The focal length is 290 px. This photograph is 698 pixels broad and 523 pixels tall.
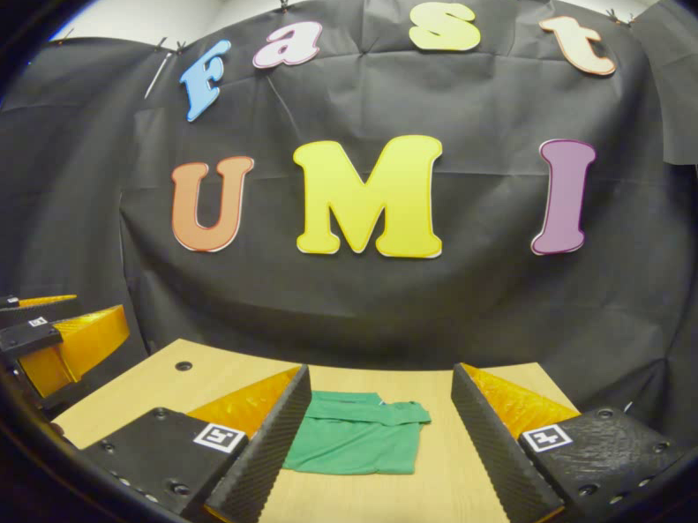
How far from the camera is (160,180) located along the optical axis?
0.780 metres

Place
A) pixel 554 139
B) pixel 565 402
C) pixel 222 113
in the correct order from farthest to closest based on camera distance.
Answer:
pixel 222 113, pixel 554 139, pixel 565 402

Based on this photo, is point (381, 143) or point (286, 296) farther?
point (286, 296)

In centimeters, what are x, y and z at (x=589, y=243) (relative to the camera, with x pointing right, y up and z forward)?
(59.1, 4.2, 51.1)

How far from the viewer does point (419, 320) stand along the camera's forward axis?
672 mm

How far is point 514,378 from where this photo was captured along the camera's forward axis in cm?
58.1

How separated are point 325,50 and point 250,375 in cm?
107.4

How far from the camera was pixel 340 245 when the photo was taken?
2.228 feet

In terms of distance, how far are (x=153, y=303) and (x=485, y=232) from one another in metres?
1.105

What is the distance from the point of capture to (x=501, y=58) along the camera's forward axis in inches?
20.16

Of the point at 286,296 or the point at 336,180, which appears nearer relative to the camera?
the point at 336,180

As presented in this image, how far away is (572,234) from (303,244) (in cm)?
66.8

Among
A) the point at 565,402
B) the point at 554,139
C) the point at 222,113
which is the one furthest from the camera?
the point at 222,113

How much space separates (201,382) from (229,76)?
1061mm

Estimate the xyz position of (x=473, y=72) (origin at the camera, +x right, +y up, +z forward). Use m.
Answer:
(0.320, 0.583, 0.547)

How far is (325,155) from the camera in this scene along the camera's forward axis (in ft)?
2.143

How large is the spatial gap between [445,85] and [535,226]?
18.79 inches

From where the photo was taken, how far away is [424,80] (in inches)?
23.08

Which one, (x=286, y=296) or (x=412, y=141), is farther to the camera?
(x=286, y=296)

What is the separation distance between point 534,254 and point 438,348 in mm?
365

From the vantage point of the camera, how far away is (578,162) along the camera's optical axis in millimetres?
477

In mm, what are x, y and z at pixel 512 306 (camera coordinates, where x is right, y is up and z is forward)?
(401, -133, 611)

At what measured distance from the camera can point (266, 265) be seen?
725 mm
